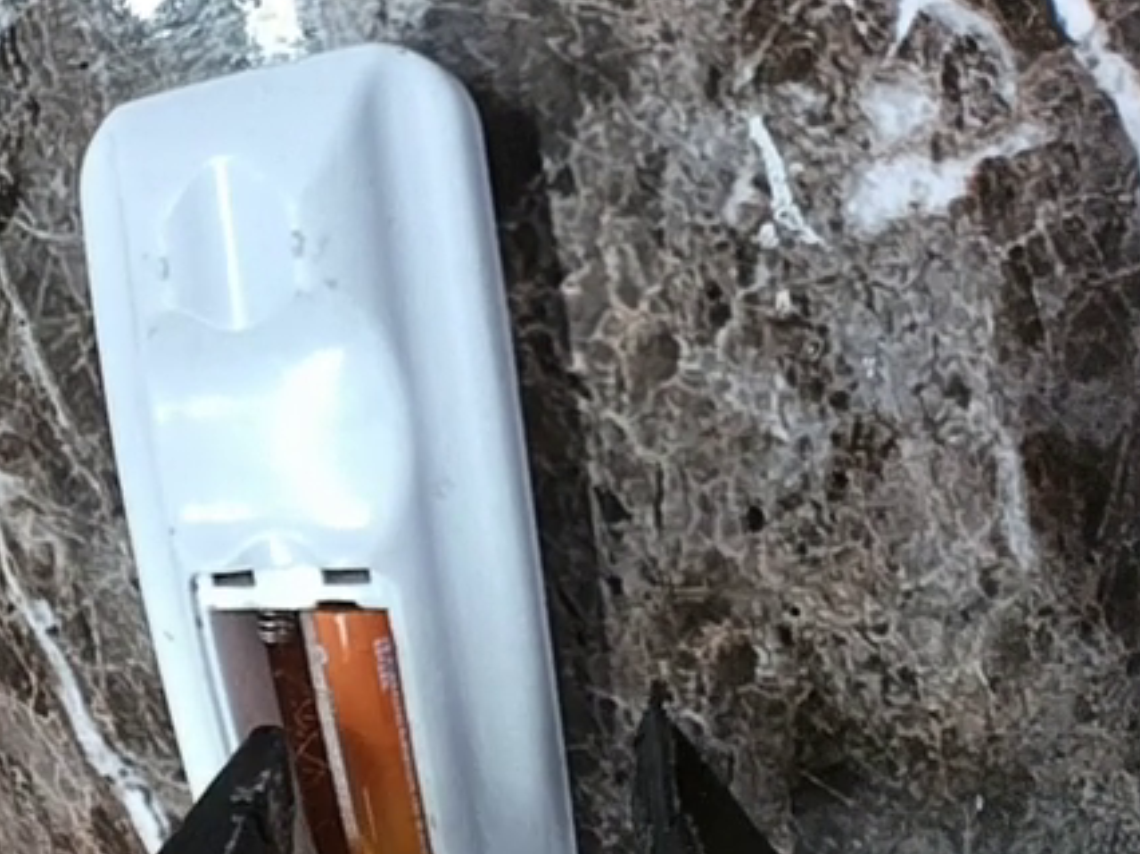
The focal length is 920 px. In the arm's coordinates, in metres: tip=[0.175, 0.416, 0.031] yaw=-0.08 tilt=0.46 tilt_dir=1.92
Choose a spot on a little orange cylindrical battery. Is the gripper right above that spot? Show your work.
Little orange cylindrical battery: pixel (362, 673)
Where the gripper would land: (462, 767)
Gap right in the image ≈ -0.011 m
Gap up in the image ≈ 0.010 m
Image right, in the arm's axes = (cos(yaw), sin(yaw)) = (cos(-0.08), sin(-0.08)) = (0.997, -0.080)
Image up, in the arm's axes = (-sin(yaw), cos(yaw)) = (0.080, 0.997)
Move = gap right × image right + gap up × image up = -0.011 × (0.997, -0.080) + 0.010 × (0.080, 0.997) = (-0.010, 0.011) m
New position = tip + move = (0.175, 0.416) + (-0.010, 0.011) = (0.165, 0.427) m
Distance to move = √((-0.010)² + 0.011²) = 0.015 m
Lined up (within 0.02 m)? 0.015 < 0.02, so yes
